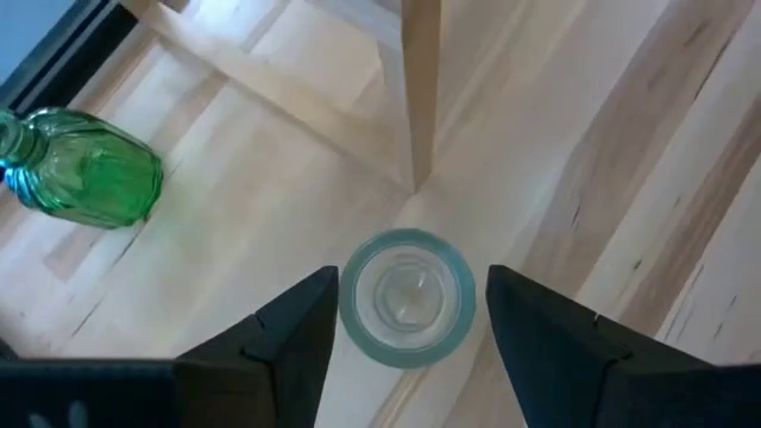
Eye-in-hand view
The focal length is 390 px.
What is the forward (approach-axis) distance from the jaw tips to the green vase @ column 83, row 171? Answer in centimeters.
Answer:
11.8 centimetres or so.
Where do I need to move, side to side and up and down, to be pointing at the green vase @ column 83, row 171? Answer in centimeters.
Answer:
I'd say 18.3 centimetres left and 0.5 centimetres up.
